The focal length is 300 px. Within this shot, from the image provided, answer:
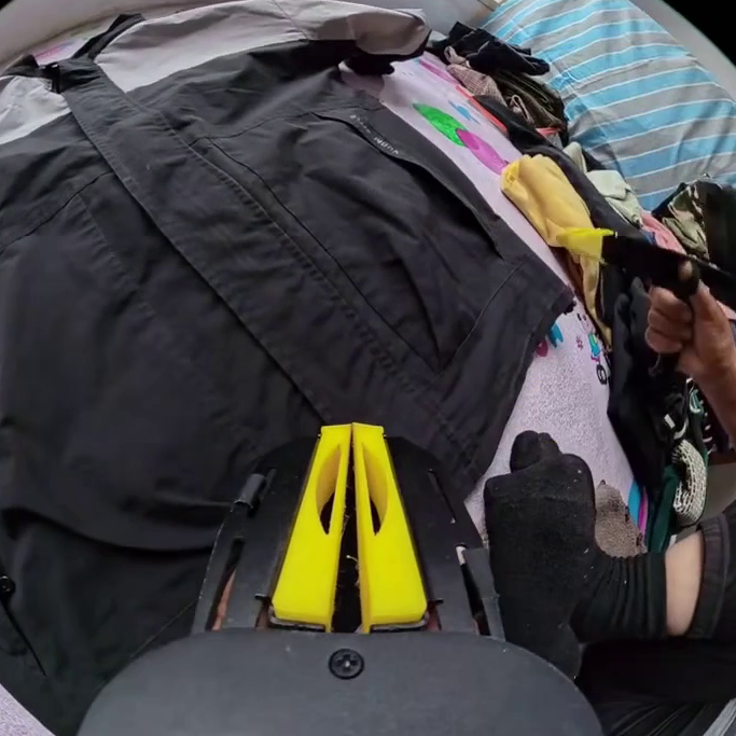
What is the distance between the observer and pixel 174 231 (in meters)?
0.173

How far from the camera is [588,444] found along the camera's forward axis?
358 mm

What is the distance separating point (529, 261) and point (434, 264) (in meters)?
0.181

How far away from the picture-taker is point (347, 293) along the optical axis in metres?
0.211

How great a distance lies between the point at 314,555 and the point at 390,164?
1.155ft

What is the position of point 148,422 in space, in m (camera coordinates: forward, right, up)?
(0.131, -0.115, -0.024)

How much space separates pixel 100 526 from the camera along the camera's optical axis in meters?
0.100

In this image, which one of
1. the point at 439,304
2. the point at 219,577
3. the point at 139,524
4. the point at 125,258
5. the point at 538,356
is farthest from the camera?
the point at 538,356

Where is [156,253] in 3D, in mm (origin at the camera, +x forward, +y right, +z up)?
(164, -133, 82)

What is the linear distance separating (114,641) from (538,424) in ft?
1.326

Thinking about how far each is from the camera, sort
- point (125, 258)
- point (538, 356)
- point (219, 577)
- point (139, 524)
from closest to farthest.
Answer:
point (219, 577) < point (139, 524) < point (125, 258) < point (538, 356)

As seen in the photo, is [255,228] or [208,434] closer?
[208,434]

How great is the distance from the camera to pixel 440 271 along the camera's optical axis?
26.0 cm

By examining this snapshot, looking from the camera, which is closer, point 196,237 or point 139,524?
point 139,524

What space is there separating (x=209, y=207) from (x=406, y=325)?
16.7 centimetres

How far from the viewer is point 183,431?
0.139 meters

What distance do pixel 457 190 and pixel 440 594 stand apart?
39.9 cm

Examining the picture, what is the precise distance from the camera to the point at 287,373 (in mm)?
177

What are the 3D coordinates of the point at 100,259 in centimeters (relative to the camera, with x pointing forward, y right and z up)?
(14.5, -16.8, 8.2)

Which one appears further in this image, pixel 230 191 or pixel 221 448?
pixel 230 191

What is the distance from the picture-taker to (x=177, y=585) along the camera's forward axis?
0.363ft

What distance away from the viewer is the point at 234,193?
198 mm

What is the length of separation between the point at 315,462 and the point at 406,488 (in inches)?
1.27
